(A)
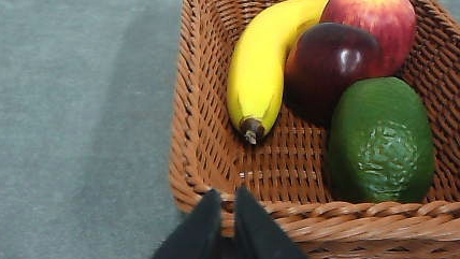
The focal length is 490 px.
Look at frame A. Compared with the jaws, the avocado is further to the right in the image.
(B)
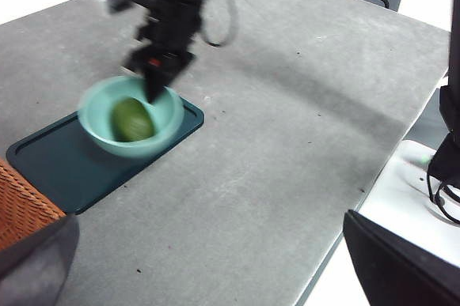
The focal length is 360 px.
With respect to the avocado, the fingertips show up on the right side of the frame.
